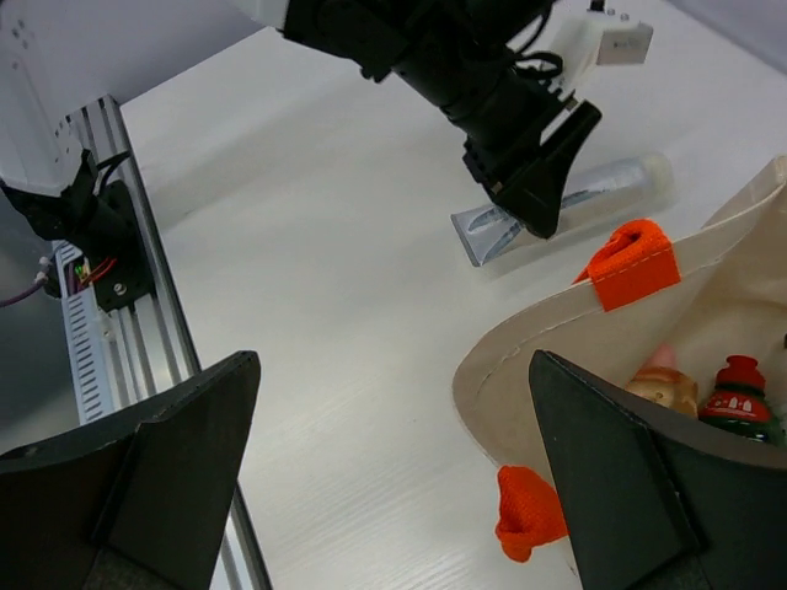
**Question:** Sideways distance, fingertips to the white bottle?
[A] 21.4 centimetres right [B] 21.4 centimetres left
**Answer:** A

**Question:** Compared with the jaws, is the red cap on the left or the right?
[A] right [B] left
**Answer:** A

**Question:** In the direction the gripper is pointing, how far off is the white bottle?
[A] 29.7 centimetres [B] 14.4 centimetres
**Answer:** A

